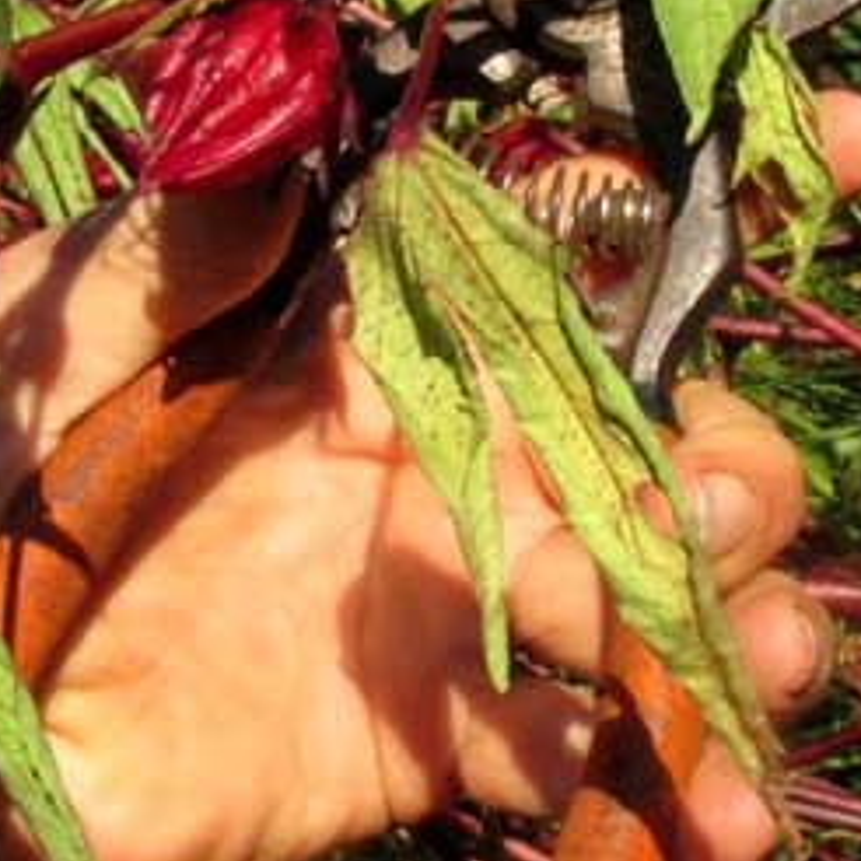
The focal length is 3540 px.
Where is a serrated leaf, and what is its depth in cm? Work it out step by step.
Position in the image: (575, 418)
Edges: (421, 152), (771, 761)
Span in pixels = √((771 − 421)² + (761 − 152)²) = 702 px
Physical span ≈ 8.6 cm
Distance = focal length × physical span / span in pixels = 3540 × 8.6 / 702 = 43.4 cm
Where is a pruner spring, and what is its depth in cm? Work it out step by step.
Position in the image: (600, 239)
Edges: (558, 166), (642, 323)
Span in pixels = √((642 − 558)² + (323 − 166)²) = 178 px
Physical span ≈ 2.6 cm
Distance = focal length × physical span / span in pixels = 3540 × 2.6 / 178 = 51.7 cm
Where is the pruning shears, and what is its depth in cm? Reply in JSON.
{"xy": [631, 316], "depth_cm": 52.7}
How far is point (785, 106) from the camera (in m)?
0.486
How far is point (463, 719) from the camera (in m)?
0.614
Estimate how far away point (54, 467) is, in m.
0.541
